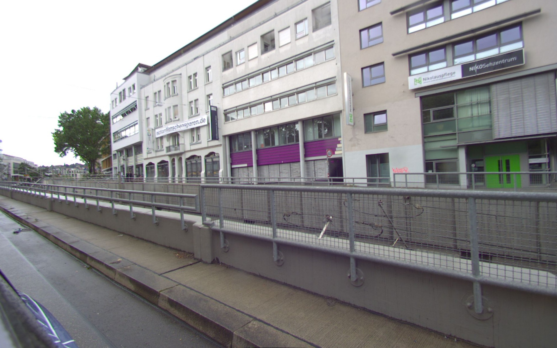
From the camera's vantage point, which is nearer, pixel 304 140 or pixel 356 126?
pixel 356 126

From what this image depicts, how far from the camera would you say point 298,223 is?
13.2 metres

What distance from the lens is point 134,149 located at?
171 feet

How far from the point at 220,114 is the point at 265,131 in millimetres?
6135

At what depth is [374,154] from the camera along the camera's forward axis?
74.6 feet

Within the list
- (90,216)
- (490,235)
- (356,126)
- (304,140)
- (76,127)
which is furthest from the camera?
(76,127)

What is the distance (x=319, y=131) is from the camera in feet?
106

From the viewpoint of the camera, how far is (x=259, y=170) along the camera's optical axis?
31.9 m

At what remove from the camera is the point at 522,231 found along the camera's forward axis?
805 cm

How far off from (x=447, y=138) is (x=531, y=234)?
44.6 feet

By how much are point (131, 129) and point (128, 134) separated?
1767 mm

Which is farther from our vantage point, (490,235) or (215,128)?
(215,128)

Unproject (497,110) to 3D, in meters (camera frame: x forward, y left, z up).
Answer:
(18.10, -13.94, 3.79)

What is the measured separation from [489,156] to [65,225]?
23456 mm

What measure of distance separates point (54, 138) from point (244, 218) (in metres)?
80.5

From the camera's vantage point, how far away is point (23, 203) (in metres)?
14.8

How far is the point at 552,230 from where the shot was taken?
25.1 feet

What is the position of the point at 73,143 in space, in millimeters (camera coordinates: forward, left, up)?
(68169, 47159, 6779)

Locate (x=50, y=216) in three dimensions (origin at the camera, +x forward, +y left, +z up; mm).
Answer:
(9685, 7496, -1418)

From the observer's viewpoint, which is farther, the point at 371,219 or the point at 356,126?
the point at 356,126

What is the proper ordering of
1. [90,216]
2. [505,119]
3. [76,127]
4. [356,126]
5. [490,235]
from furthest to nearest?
[76,127]
[356,126]
[505,119]
[490,235]
[90,216]

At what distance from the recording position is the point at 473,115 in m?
19.0

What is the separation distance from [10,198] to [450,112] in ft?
93.9
